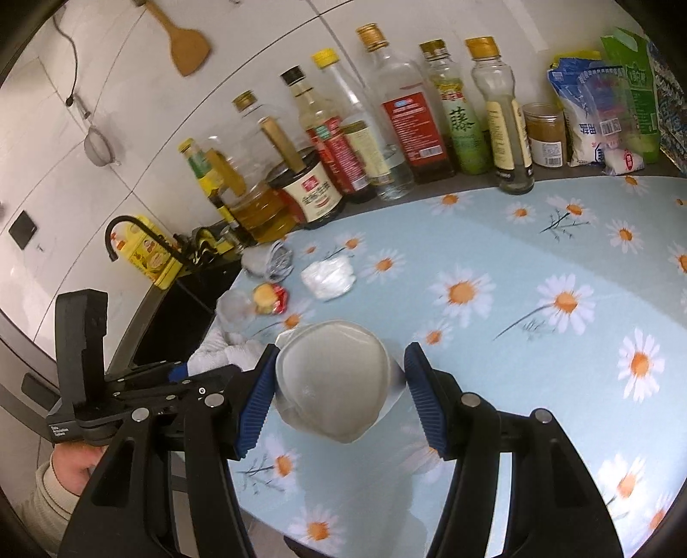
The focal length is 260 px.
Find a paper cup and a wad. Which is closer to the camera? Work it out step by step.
Paper cup: pixel (335, 381), depth ≈ 10.2 cm
Wad: pixel (328, 279), depth ≈ 28.6 cm
Compare the depths: 10.2 < 28.6
Answer: paper cup
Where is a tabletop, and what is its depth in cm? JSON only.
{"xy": [536, 257], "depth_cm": 21.0}
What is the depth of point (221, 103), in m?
0.378
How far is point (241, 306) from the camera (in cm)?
38.9
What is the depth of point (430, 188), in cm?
36.1
